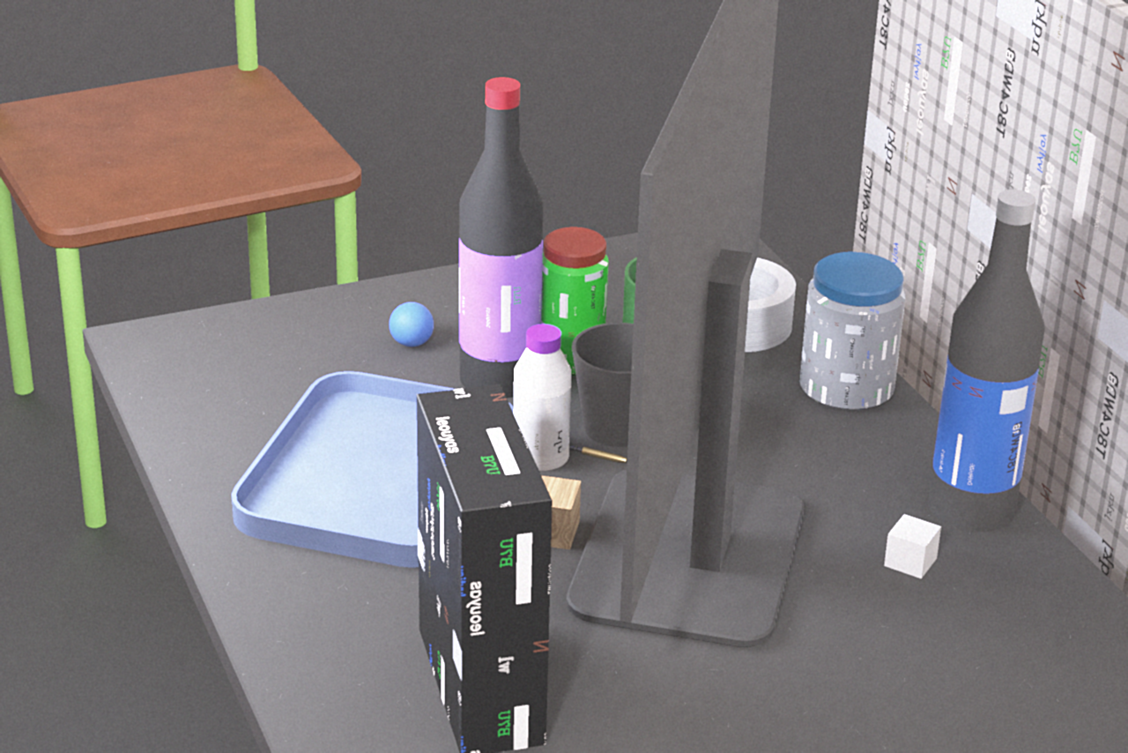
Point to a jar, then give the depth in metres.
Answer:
[852, 331], 2.009 metres

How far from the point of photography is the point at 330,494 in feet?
6.287

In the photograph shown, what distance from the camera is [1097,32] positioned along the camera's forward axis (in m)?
1.990

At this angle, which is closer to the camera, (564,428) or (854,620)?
(854,620)

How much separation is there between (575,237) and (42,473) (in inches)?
52.83

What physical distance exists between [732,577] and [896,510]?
191 mm

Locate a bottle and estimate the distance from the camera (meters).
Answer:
(990,382), 1.820 meters

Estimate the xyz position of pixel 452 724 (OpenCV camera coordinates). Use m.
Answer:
(-0.084, 0.260, 1.653)

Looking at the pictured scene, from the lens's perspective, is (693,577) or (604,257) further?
(604,257)

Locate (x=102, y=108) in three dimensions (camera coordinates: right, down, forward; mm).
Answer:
(-649, -377, 3105)

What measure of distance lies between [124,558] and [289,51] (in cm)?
173.0

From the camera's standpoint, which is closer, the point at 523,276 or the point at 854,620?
the point at 854,620

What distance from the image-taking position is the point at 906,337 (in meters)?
2.420

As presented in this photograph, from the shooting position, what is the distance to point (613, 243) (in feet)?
7.650

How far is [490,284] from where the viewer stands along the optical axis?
2.000 m

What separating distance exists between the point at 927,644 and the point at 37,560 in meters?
1.560

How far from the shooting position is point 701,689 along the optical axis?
1.707 m

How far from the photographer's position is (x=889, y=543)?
1.838 m

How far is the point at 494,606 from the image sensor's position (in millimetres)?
1566
